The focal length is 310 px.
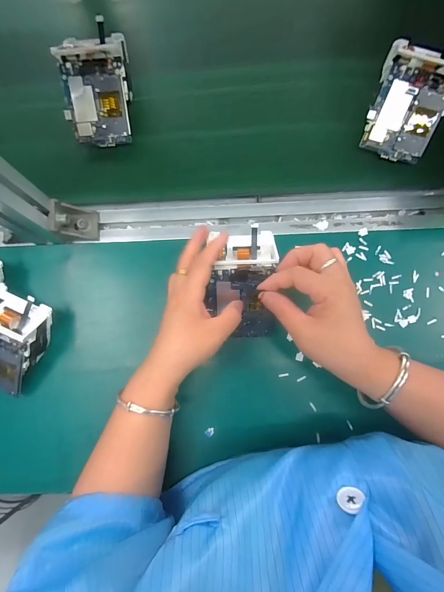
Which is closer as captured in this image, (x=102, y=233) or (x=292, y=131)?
(x=102, y=233)

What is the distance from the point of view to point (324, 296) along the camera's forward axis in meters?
0.271

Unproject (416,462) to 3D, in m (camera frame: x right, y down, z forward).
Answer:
(0.150, 0.130, 0.235)

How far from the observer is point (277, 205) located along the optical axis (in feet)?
1.320

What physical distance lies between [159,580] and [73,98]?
0.463 m

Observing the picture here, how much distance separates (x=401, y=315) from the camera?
37.4 centimetres

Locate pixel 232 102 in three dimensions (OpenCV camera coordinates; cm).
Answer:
(1.3, -26.5, 47.2)

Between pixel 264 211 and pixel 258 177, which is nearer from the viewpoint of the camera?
pixel 264 211

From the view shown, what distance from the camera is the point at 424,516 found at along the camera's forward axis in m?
0.194

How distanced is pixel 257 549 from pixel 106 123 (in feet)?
1.472

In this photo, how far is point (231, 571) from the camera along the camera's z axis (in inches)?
6.82

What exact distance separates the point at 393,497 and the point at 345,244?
0.876 feet

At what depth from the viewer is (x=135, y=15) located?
0.555m

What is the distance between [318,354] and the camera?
0.276m

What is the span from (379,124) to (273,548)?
0.432m

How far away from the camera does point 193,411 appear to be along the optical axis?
0.436m

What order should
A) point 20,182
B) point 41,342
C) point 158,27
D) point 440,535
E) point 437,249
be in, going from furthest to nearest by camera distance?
1. point 158,27
2. point 437,249
3. point 41,342
4. point 20,182
5. point 440,535

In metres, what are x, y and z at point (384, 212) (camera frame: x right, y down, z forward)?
(0.196, -0.098, 0.406)

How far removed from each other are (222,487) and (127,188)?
0.380 m

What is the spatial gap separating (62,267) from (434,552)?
0.425 m

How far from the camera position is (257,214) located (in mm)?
407

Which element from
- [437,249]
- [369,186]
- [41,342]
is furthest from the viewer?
[369,186]

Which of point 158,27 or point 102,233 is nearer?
point 102,233
